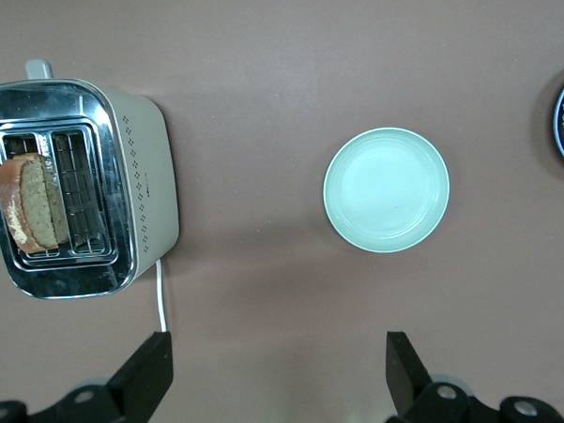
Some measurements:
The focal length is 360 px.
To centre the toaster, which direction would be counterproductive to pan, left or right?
Right
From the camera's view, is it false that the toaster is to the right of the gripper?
Yes
